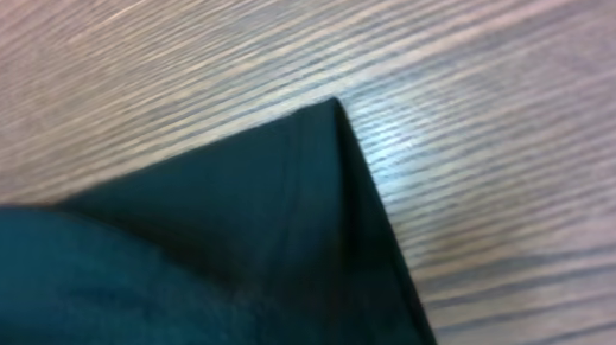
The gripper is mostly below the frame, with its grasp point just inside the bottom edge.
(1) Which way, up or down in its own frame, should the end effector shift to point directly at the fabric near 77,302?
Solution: Shift down.
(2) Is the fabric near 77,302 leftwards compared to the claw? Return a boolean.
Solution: True
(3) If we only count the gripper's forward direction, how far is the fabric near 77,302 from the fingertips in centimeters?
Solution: Around 9.6 centimeters to go.
